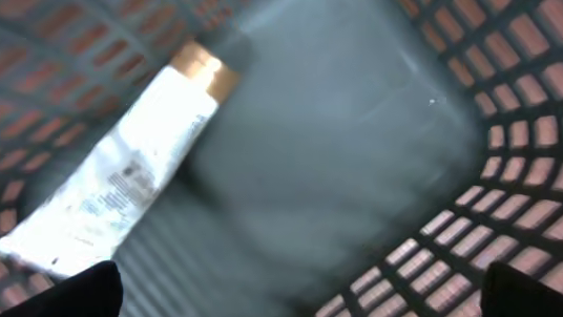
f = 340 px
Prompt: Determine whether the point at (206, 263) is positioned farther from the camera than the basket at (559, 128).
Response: Yes.

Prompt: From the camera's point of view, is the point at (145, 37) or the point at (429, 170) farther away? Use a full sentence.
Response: Of the point at (429, 170) and the point at (145, 37), the more distant from the viewpoint is the point at (429, 170).

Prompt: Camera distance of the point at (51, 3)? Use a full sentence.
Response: The point at (51, 3) has a depth from the camera of 17.4 centimeters.

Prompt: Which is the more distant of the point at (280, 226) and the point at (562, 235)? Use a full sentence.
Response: Between the point at (280, 226) and the point at (562, 235), the greater distance from the camera belongs to the point at (280, 226).

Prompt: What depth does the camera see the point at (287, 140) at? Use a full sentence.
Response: Seen from the camera, the point at (287, 140) lies at a depth of 29.3 centimeters.

